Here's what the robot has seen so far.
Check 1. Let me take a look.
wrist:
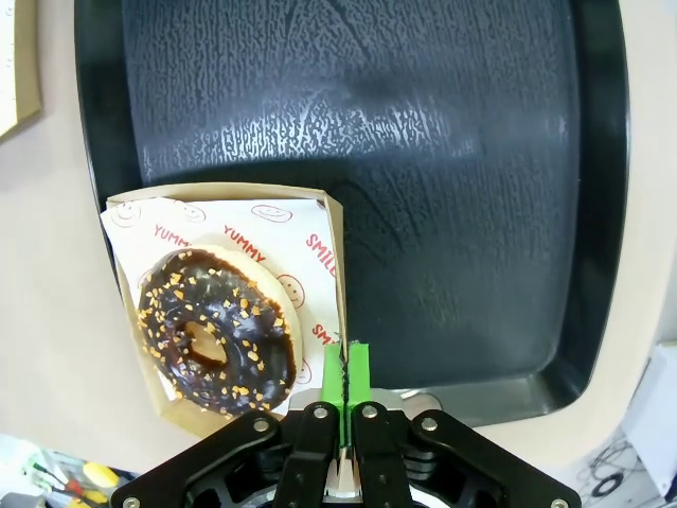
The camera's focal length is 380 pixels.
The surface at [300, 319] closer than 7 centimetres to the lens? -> No.
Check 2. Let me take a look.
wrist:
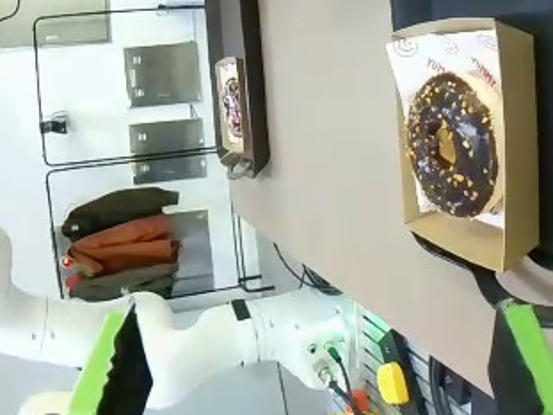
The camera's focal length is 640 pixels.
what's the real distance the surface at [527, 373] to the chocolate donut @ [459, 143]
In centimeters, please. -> 30.4 centimetres.
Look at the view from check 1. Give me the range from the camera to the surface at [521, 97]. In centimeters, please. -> 17.5 centimetres.
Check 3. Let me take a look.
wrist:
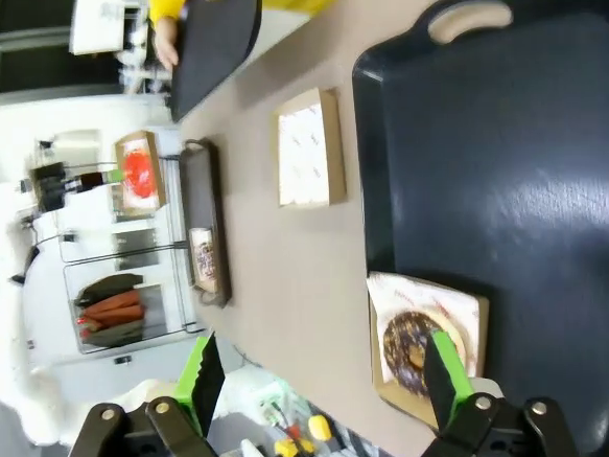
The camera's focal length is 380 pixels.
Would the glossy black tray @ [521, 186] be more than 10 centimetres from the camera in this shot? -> Yes.
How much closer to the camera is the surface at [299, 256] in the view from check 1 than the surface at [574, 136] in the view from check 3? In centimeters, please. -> 6.4 centimetres.
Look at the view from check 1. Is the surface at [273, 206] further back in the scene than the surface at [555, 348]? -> No.
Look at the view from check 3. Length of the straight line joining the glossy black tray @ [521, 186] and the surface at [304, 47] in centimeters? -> 36.8 centimetres.
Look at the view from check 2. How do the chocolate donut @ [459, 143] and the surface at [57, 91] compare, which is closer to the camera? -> The chocolate donut @ [459, 143].
